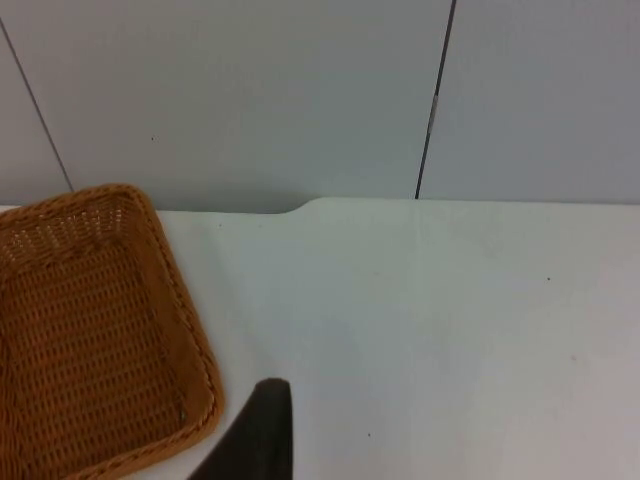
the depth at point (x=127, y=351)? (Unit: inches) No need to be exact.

around 22 in

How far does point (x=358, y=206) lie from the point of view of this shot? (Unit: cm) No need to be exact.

around 71 cm

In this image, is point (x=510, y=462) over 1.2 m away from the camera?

no

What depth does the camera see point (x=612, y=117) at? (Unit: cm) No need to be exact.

around 61 cm

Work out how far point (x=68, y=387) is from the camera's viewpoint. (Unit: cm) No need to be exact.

around 54 cm

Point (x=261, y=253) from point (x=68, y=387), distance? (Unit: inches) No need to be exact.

around 9 in

